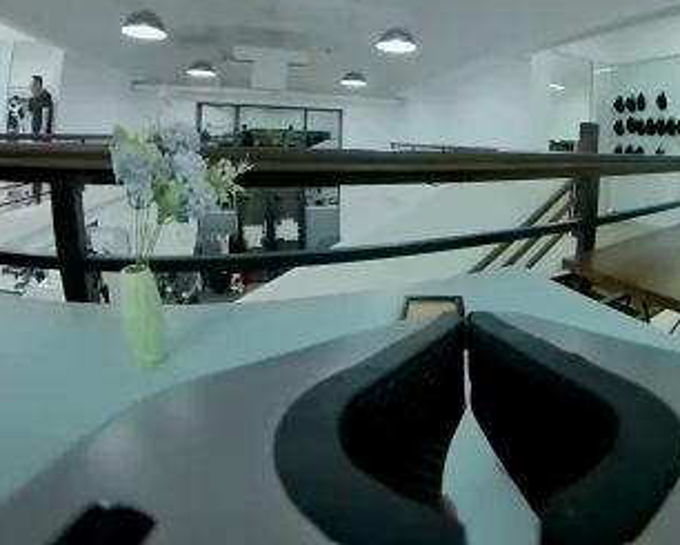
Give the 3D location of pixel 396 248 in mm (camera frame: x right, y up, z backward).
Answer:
(132, 55, -810)

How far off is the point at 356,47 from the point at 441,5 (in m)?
1.849

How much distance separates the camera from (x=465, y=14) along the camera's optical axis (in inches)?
134.06

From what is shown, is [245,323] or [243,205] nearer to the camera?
[245,323]

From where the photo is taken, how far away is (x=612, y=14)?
5.479ft

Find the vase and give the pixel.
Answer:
[143,312]

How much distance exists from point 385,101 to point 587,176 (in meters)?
5.402

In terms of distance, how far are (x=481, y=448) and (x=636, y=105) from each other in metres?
5.164

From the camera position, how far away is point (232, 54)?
518.3cm

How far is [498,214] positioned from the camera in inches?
89.72

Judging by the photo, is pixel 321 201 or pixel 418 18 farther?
pixel 321 201

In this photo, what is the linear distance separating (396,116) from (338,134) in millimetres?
1137

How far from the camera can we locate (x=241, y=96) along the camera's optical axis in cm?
569.9

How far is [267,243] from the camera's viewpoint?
7153mm

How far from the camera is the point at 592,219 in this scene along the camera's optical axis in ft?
2.948

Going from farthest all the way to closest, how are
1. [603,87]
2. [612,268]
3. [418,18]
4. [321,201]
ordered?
1. [321,201]
2. [418,18]
3. [603,87]
4. [612,268]

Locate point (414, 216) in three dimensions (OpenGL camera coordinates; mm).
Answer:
(483, 357, -2208)

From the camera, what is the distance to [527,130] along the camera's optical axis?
3177mm
